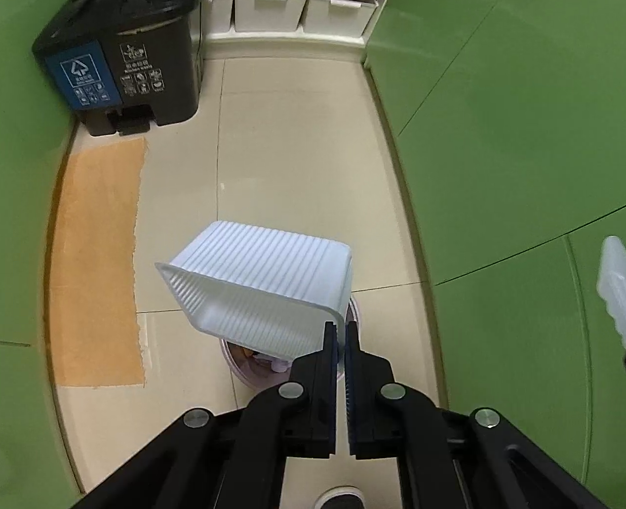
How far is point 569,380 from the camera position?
0.282 meters

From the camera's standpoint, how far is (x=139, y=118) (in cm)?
66.8

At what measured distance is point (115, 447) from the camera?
476 mm

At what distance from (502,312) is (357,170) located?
0.498 metres

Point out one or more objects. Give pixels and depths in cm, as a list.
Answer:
- black two-compartment bin (135, 45): 43.0 cm
- white ribbed container (263, 282): 10.8 cm
- orange mat (99, 262): 58.4 cm
- white shelf crates (269, 5): 64.9 cm

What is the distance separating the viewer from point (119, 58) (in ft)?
1.465

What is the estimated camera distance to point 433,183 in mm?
604

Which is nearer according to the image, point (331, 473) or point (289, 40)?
point (331, 473)

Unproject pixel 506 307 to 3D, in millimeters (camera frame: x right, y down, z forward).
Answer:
(317, 87, 421)

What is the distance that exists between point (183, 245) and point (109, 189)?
27.2 cm

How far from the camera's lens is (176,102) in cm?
64.6

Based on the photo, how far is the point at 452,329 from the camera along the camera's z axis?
0.578m

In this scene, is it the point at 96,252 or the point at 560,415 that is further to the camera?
the point at 96,252

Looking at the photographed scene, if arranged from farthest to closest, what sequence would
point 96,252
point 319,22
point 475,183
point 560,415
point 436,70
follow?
point 319,22
point 96,252
point 436,70
point 475,183
point 560,415

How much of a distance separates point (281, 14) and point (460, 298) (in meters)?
0.900

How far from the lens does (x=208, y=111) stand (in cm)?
74.1

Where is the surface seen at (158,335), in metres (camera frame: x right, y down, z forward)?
(-0.332, 0.170, 0.572)

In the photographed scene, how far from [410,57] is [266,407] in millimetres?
784
